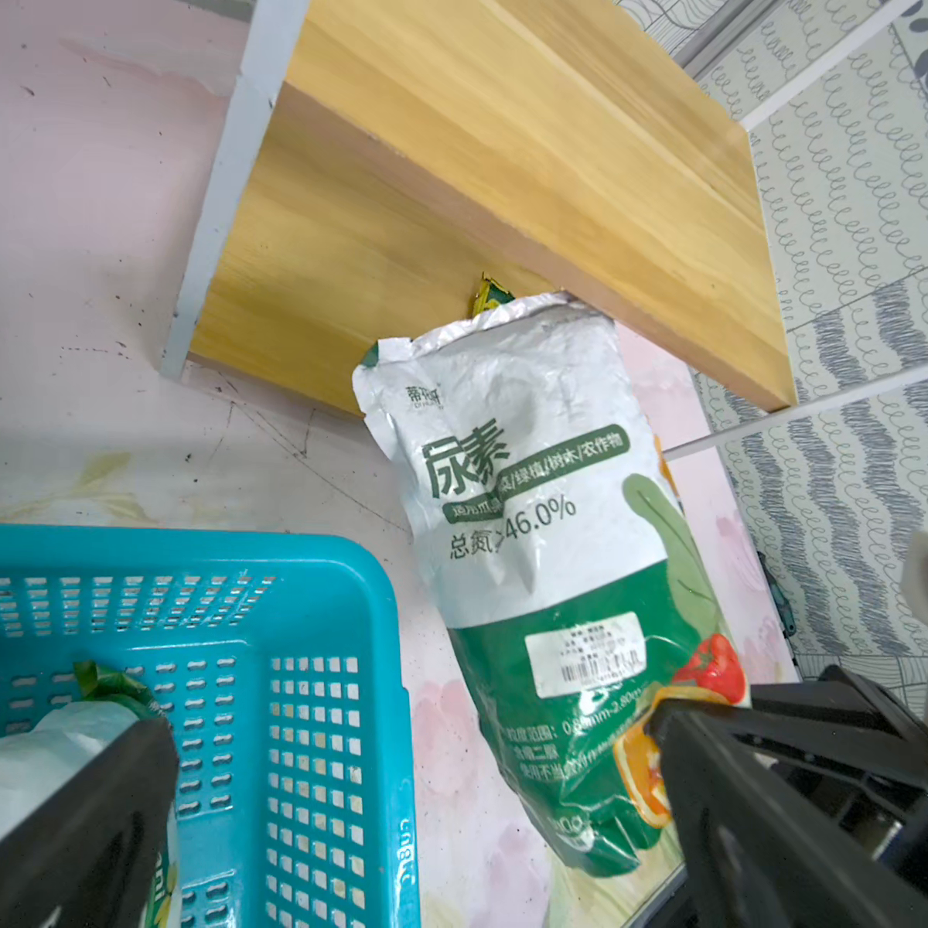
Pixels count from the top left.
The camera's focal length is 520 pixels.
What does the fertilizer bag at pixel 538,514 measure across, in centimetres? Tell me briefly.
Roughly 9.4 centimeters.
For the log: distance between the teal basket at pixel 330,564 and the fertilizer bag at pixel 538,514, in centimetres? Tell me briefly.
~9.7 centimeters
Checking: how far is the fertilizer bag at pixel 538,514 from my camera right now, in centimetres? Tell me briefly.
About 18.2 centimeters.
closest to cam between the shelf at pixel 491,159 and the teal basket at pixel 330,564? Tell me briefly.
The shelf is the nearer one.
